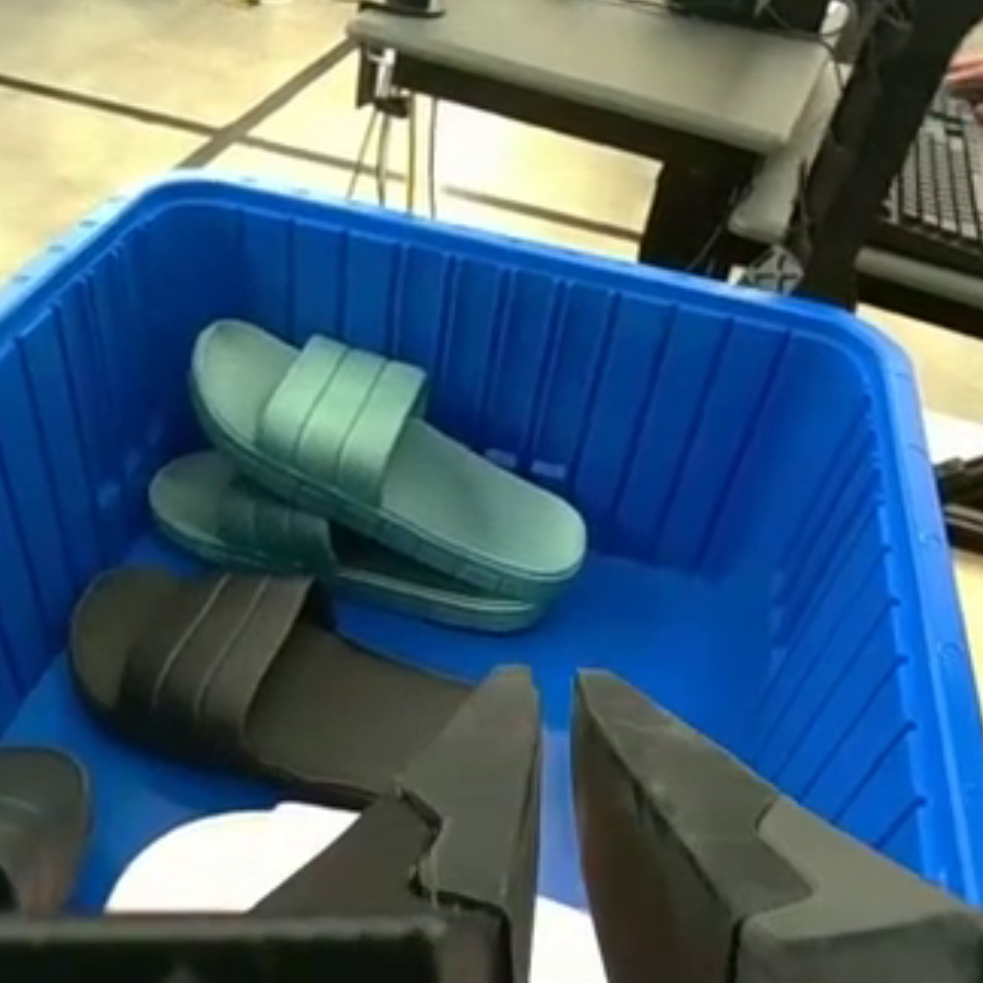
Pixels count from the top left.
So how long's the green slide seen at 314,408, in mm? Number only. 252
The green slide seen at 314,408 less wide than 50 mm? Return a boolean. False
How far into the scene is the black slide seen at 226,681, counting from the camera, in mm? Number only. 477
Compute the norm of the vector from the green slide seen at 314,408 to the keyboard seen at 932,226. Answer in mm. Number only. 660
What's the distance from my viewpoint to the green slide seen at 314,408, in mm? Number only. 546
